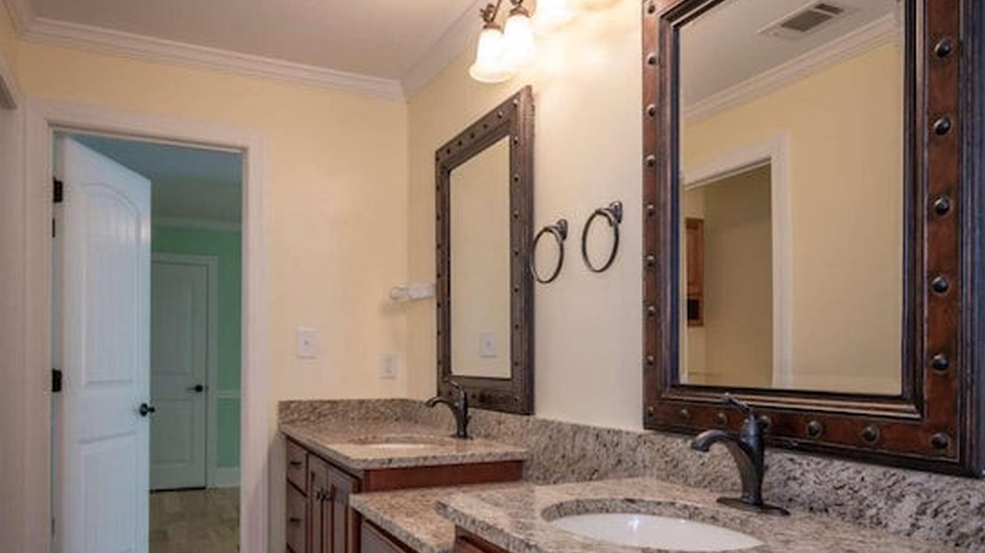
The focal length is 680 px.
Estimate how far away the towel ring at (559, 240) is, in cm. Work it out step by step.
Edge pixels: (559, 219), (549, 283)
Actual size ≈ 17.9 cm
Size in the image = √((559 − 549)² + (283 − 219)²) = 65 px
Distance from the camera = focal length × actual size / size in the image = 680 × 17.9 / 65 = 187.3 cm
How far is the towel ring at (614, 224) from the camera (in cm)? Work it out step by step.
Edge pixels: (611, 202), (601, 273)
Actual size ≈ 17.3 cm
Size in the image = √((611 − 601)² + (273 − 202)²) = 72 px
Distance from the camera = focal length × actual size / size in the image = 680 × 17.3 / 72 = 163.4 cm
